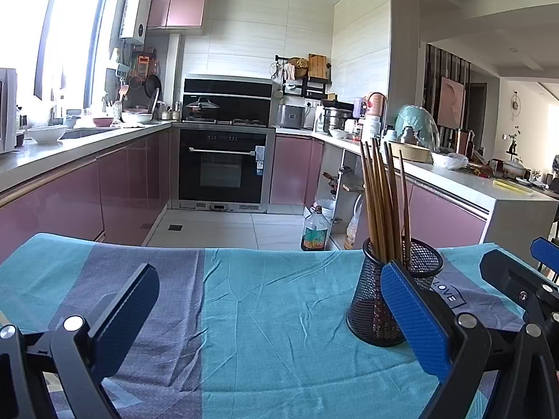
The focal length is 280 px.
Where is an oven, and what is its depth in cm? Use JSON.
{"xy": [225, 163], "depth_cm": 233.8}
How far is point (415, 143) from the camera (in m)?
1.337
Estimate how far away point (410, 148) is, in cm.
111.4
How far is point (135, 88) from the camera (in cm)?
228.2
